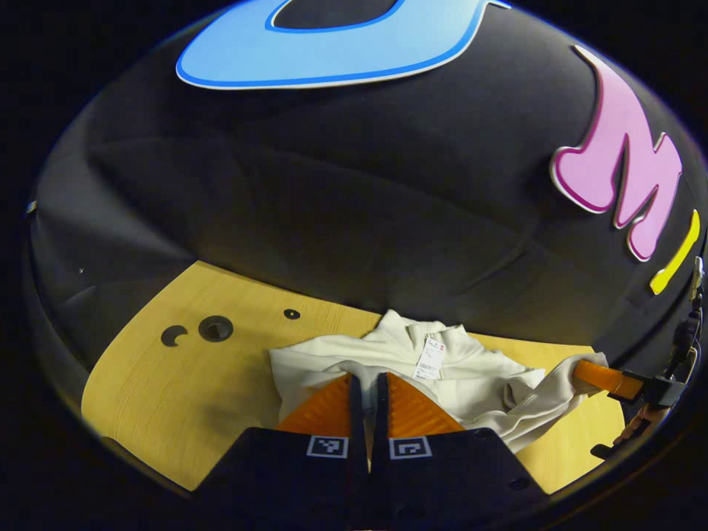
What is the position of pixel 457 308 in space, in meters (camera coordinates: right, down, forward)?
(0.158, 0.075, 0.331)

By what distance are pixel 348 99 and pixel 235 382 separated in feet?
1.176

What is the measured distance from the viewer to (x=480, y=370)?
1.033 ft

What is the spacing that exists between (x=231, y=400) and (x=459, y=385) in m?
0.315

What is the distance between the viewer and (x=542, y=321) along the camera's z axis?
0.324m

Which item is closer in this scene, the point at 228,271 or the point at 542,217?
the point at 542,217

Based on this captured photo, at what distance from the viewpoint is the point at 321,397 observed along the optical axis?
102 mm

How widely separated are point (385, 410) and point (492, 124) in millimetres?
240

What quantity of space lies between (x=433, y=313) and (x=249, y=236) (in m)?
0.301

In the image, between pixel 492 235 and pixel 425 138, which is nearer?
pixel 425 138

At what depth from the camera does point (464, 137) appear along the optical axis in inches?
6.19

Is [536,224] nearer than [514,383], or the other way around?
[536,224]

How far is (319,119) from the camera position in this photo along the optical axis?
16.6cm

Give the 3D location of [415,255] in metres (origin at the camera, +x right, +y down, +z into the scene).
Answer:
(0.071, -0.013, 0.265)

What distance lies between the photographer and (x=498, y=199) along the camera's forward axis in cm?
19.2

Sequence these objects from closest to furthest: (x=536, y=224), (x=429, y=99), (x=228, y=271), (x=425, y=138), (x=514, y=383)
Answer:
1. (x=429, y=99)
2. (x=425, y=138)
3. (x=536, y=224)
4. (x=514, y=383)
5. (x=228, y=271)

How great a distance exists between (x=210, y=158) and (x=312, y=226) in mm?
153

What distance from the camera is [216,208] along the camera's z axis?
0.256 meters

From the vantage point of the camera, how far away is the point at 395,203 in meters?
0.218

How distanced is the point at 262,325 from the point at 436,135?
346mm

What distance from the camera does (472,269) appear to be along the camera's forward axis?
26.4 cm

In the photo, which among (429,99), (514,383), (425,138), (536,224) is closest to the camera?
(429,99)

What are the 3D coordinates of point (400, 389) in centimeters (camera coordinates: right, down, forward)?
(2.4, 7.6, 11.0)
